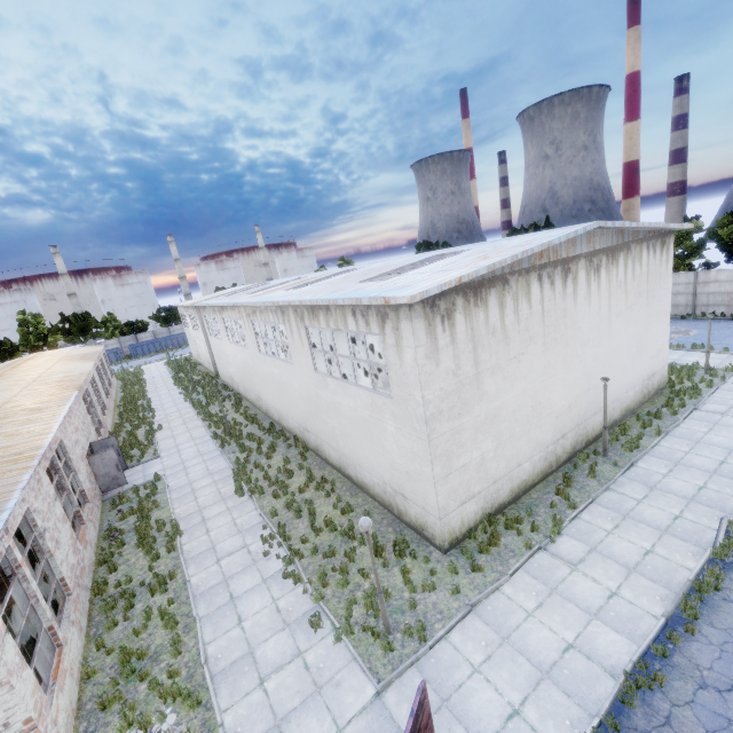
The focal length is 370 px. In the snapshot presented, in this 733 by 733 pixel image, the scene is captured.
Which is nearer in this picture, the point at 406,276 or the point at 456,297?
the point at 456,297

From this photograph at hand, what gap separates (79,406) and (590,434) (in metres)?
26.3

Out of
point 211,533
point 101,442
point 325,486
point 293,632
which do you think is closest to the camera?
point 293,632

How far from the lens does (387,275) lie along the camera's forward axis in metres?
14.8

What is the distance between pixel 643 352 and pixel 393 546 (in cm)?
1484

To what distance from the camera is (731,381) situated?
18.7m

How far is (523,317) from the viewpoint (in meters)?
11.9

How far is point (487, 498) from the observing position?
12.2 meters

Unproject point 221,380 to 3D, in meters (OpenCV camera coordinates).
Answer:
(-14.55, 1.44, 36.81)

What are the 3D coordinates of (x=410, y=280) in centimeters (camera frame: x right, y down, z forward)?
(133, -261, 1105)

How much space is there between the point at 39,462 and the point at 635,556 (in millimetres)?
18440

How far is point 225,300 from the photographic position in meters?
27.2

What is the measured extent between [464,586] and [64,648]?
10533mm

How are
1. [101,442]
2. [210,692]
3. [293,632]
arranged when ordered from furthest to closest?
[101,442], [293,632], [210,692]

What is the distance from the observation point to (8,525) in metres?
8.76

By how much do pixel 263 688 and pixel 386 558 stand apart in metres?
4.57

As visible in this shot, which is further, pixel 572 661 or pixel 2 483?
pixel 2 483

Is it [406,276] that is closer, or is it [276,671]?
[276,671]

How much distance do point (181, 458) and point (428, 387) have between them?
17.7 metres

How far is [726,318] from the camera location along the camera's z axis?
93.8 feet

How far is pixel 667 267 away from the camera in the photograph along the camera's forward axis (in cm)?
1741

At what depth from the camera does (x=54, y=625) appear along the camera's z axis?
30.4 ft

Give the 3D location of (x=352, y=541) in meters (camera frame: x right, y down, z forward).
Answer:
(-0.49, 6.00, 12.59)
